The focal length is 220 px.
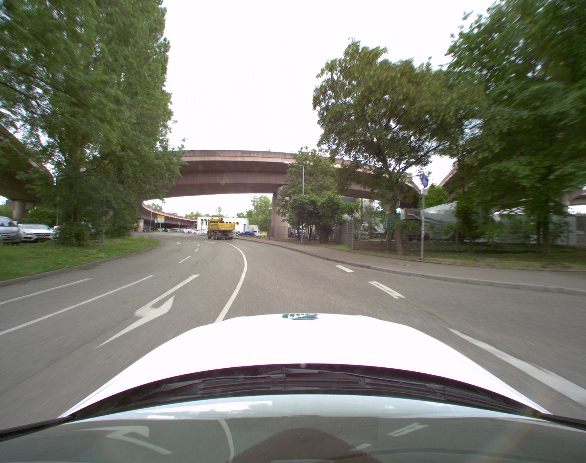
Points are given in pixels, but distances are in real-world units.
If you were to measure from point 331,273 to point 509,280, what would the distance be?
16.0 ft

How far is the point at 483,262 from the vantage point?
364 inches

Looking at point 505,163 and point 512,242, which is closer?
point 505,163

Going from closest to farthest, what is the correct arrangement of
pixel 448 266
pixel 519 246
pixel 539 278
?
pixel 539 278 → pixel 448 266 → pixel 519 246

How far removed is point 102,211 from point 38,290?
1085 centimetres

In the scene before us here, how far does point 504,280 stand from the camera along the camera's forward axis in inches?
233

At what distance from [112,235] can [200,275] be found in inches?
780

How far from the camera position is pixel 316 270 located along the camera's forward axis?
8.34 metres

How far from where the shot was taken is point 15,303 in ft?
16.1

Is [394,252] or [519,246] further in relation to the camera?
[519,246]

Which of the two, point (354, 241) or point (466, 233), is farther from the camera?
point (354, 241)

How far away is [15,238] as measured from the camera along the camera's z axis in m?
12.3

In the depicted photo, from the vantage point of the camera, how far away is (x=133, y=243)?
67.1 ft

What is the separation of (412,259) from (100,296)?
36.7 ft

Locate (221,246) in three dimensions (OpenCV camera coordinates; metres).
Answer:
(-7.85, 1.63, 22.70)

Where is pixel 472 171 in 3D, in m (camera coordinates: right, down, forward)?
(9.26, -3.05, 11.56)

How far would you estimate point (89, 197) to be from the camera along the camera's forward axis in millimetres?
13972

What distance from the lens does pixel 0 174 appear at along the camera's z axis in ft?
23.8

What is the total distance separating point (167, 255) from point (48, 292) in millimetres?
8798

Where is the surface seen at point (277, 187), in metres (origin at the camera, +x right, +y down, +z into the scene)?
(-3.53, -7.47, 39.29)

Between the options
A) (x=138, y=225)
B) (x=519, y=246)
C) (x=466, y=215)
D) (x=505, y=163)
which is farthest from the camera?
(x=138, y=225)

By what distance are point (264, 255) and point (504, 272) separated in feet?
35.7

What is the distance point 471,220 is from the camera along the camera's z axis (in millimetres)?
14503
